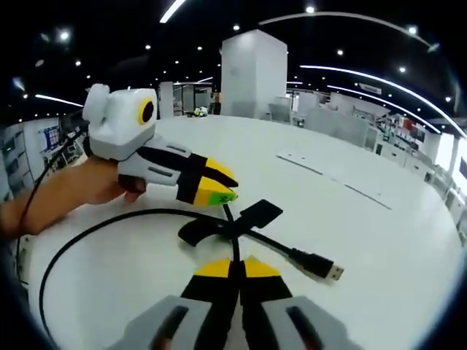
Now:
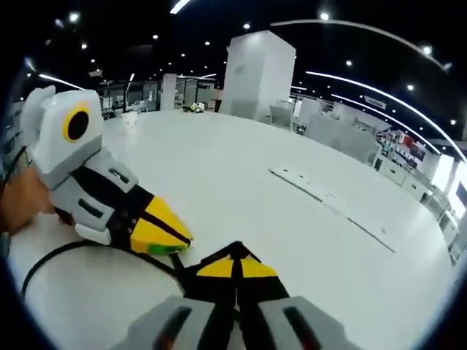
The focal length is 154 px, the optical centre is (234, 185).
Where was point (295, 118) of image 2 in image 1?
[295, 113]
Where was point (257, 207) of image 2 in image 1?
[272, 179]
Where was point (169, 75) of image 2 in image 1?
[165, 83]
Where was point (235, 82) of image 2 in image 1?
[231, 83]
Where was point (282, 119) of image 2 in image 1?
[282, 115]
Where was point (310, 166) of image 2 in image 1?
[311, 151]
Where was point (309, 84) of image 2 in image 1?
[304, 78]
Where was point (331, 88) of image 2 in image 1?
[326, 79]
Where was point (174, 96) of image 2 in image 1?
[172, 104]
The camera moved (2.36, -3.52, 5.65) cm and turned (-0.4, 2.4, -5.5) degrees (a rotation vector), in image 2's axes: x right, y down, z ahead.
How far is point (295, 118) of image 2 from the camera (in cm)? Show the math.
Same point in image 1: (295, 113)
Lens distortion: too large to triangulate
Depth by eye ≈ 208.9 cm
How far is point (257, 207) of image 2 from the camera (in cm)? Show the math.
Same point in image 1: (272, 179)
Lens distortion: small
Corrected for the turn = (272, 179) rotated by (0.4, -2.4, 5.5) degrees = (266, 181)
Parallax in y = 181 - 207 = -26 px
Pixels from centre = 181 - 185 = -4 px
Depth = (focal length · move down - pixels from centre · move ahead) / parallax = (154 · (-3.52) - (-4) · 5.65) / (-26) = (-542.08 - (-22.6)) / (-26) = -519.48 / (-26) = 20.0 cm
